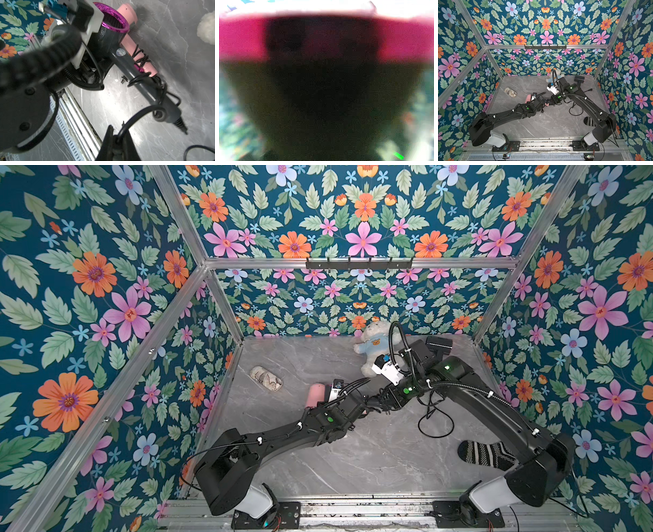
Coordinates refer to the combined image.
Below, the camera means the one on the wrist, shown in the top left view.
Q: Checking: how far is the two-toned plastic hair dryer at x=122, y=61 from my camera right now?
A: 15.9 cm
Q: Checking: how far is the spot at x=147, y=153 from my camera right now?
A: 27.5 cm
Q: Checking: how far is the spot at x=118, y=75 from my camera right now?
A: 33.6 cm
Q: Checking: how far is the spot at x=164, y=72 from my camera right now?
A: 26.9 cm
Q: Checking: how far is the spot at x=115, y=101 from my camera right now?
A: 33.4 cm
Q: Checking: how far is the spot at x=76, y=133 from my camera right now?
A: 39.6 cm
